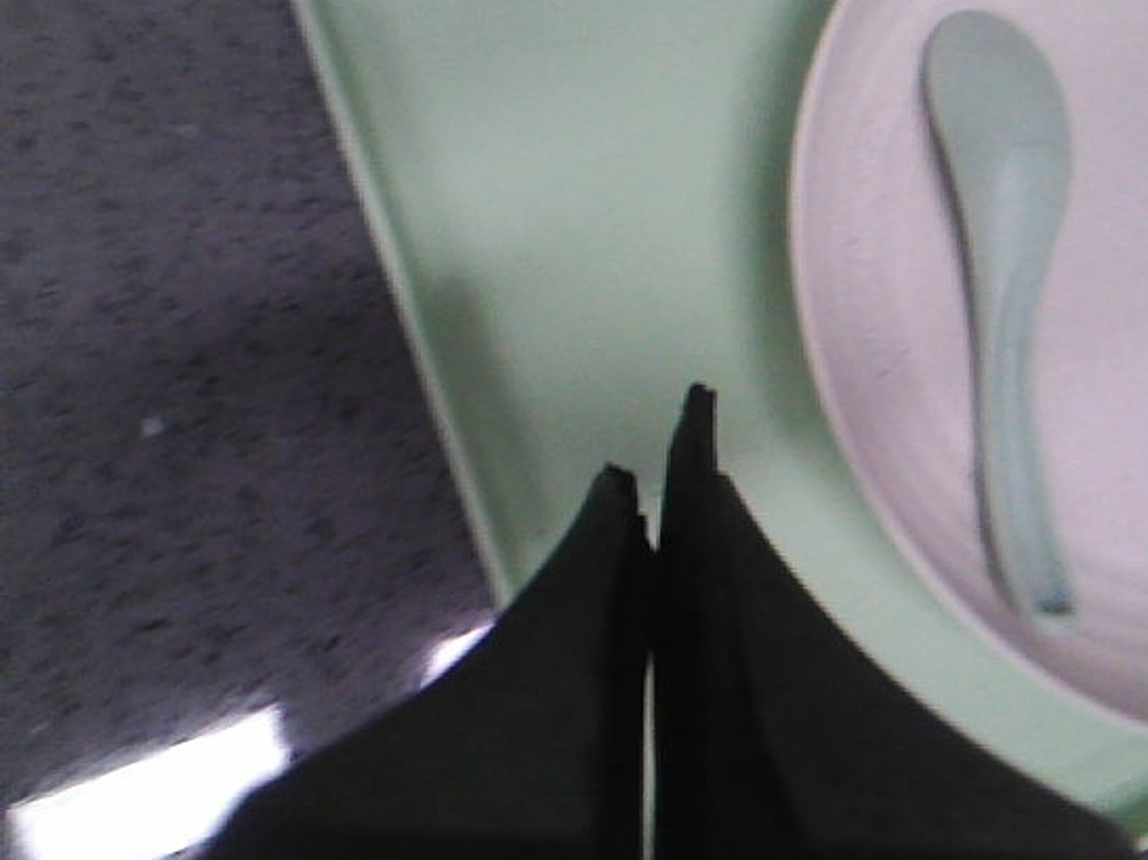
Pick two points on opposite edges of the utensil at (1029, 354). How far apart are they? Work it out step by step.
Real span: about 14.8 cm
Edges: (984, 13), (1065, 619)
Apparent span = sqrt((1065 - 984)^2 + (619 - 13)^2) = 611 px
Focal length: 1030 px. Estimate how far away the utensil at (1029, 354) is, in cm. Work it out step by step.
Depth = focal length * real span / apparent span = 1030 * 14.8 / 611 = 24.9 cm
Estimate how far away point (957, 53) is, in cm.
24.6
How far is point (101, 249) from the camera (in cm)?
20.4
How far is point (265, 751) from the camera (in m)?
0.204
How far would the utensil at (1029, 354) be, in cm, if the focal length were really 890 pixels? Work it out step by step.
Depth = focal length * real span / apparent span = 890 * 14.8 / 611 = 21.6 cm
